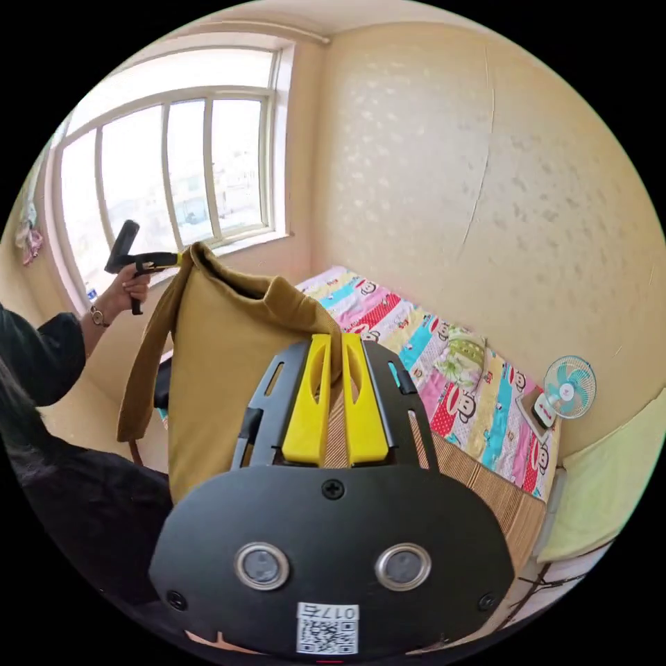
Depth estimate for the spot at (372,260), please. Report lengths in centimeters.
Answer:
156.0 cm
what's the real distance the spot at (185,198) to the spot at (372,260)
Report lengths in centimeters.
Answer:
166.1 cm
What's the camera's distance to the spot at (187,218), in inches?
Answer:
44.6 in
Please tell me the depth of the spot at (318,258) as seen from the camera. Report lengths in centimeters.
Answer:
200.1 cm
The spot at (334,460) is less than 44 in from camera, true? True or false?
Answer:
true
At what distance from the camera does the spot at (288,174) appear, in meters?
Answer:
1.326 m
